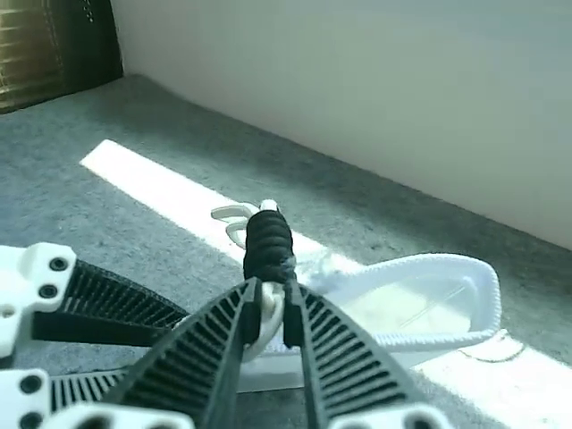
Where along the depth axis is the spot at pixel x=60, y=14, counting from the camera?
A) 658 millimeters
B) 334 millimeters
A) 658 millimeters

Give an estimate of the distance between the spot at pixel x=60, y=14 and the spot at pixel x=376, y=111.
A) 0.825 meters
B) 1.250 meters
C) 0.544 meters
C) 0.544 meters

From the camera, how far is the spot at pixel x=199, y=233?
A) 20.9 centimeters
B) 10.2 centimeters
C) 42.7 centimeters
C) 42.7 centimeters

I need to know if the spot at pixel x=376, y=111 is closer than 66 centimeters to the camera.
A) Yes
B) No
A) Yes

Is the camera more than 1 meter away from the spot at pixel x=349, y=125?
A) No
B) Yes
A) No

